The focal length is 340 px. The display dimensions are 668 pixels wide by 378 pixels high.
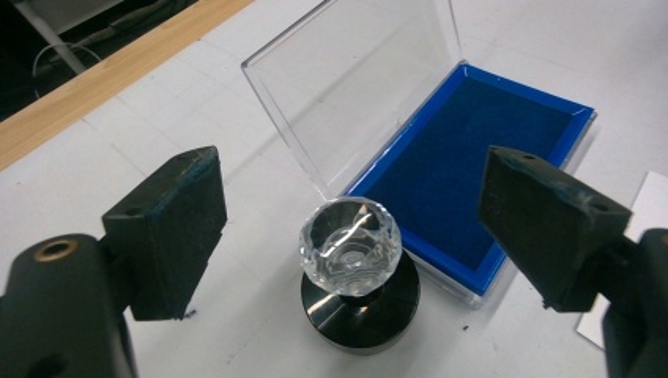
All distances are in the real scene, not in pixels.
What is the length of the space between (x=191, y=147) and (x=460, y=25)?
9.13 inches

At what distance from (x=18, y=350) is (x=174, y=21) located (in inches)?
16.23

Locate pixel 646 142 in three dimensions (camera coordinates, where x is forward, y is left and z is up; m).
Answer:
(0.197, -0.181, 0.027)

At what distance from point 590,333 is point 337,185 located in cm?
13.5

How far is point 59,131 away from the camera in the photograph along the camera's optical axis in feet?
0.968

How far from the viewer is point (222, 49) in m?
0.301

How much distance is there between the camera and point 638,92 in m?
0.217

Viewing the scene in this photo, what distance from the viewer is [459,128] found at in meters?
0.201

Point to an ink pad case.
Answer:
(481, 169)

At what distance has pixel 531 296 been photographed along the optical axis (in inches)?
6.28

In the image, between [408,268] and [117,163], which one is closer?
[408,268]

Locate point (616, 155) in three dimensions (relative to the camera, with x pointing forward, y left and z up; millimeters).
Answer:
(195, -162, 20)

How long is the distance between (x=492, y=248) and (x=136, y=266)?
146 mm

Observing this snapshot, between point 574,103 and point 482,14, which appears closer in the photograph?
point 574,103

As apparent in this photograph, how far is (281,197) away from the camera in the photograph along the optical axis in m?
0.208

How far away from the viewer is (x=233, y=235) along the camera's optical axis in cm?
19.8

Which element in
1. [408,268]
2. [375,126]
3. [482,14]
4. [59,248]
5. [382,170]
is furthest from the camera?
[482,14]

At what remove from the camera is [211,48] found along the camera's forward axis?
30.4 cm
